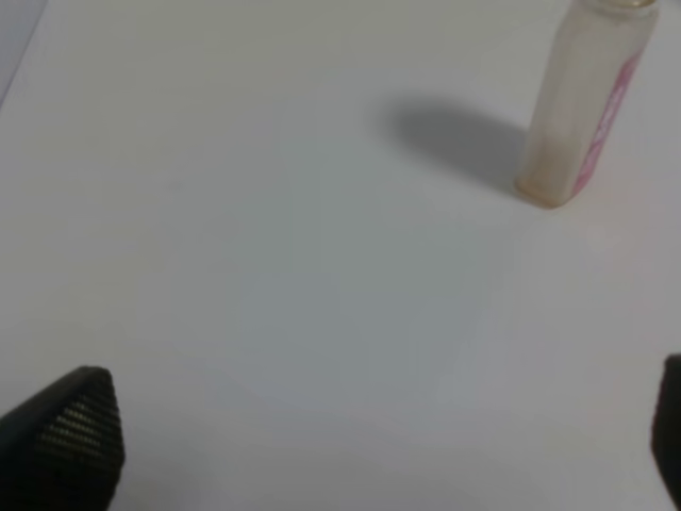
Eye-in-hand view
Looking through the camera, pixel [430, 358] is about 0.368m away.
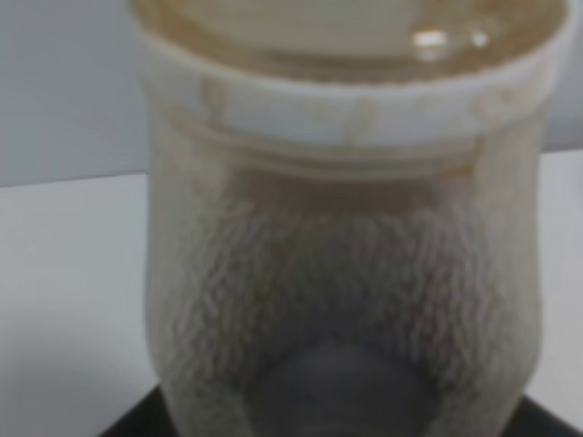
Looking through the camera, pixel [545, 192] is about 0.408m away.
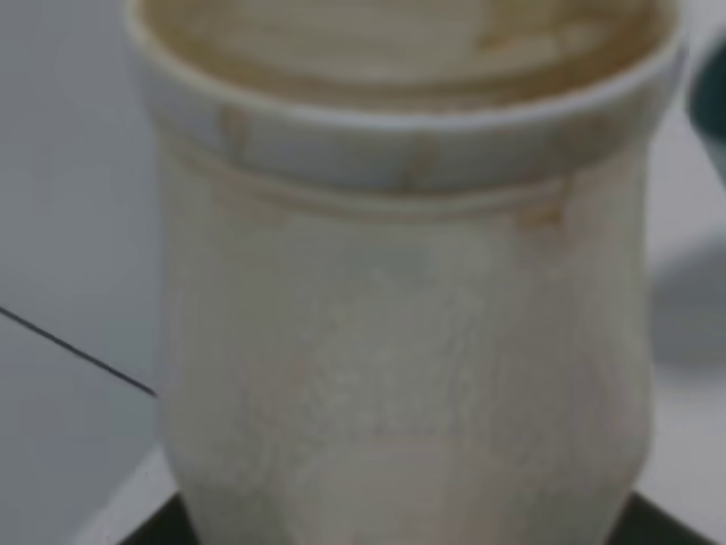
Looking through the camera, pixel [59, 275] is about 0.522m away.
